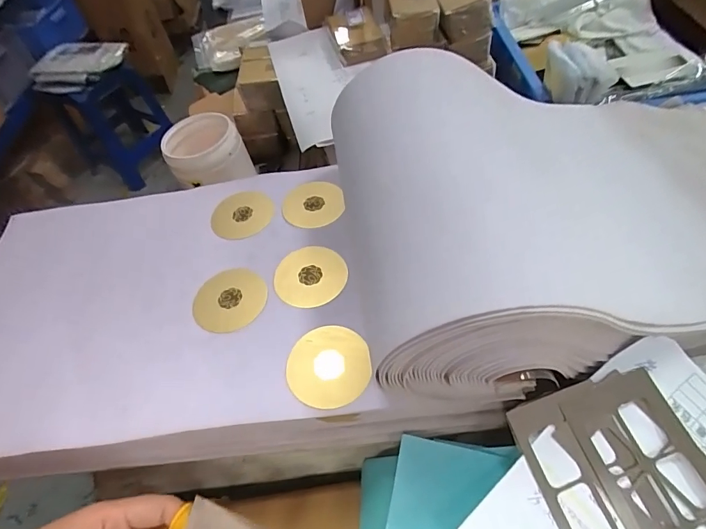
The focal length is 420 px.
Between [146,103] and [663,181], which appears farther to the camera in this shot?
[146,103]

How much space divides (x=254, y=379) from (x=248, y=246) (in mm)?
124

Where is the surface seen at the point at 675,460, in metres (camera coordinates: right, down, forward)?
(0.199, 0.121, 0.258)

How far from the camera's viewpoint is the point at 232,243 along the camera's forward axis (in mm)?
378

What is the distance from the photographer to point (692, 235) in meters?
0.418

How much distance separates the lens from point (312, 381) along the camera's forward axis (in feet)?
0.952

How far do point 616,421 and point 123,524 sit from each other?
0.327 meters

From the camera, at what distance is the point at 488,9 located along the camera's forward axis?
0.514 metres

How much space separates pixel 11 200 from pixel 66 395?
5.967 feet

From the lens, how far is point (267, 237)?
0.377 metres

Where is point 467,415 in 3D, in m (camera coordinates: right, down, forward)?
(0.081, 0.107, 0.297)

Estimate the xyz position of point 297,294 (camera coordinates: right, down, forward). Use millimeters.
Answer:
(-45, 24, 338)

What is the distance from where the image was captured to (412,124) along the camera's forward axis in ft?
1.258

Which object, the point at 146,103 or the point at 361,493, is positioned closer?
the point at 361,493

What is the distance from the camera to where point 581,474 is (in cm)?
25.6

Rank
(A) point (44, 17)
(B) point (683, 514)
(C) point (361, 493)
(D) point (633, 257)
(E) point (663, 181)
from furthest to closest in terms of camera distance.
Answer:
(A) point (44, 17), (D) point (633, 257), (E) point (663, 181), (C) point (361, 493), (B) point (683, 514)

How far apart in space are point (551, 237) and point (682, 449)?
25.0cm

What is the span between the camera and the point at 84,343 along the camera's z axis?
12.99 inches

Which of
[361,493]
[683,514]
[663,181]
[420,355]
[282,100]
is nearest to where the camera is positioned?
[420,355]

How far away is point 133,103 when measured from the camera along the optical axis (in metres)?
1.896

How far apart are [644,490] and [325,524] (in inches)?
8.79

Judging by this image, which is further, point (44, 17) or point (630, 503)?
point (44, 17)

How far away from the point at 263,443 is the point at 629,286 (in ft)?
1.361
